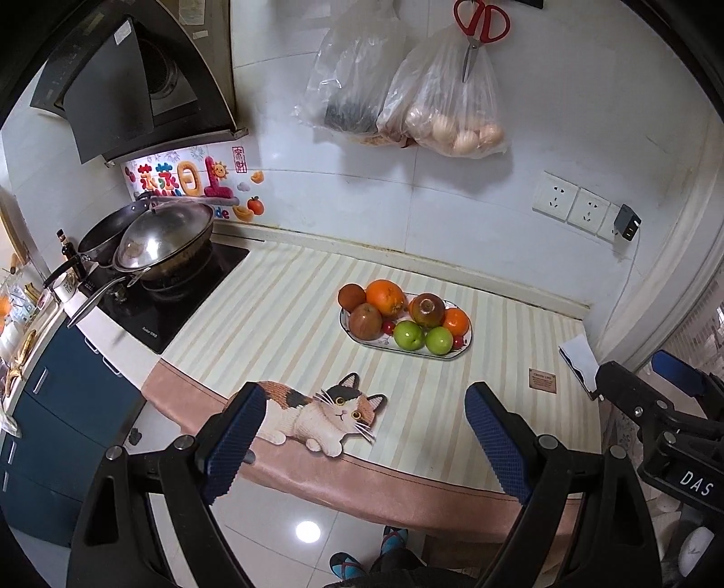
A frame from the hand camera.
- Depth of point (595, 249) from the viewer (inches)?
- Roughly 18.5 in from the viewpoint.
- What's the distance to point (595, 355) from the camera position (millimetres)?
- Depth: 530 mm.
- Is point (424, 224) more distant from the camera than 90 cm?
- No.
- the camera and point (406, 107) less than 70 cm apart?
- Yes.
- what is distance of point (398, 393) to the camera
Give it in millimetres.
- Its depth is about 477 mm.
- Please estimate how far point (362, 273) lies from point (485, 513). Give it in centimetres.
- Close to 59.1 cm.
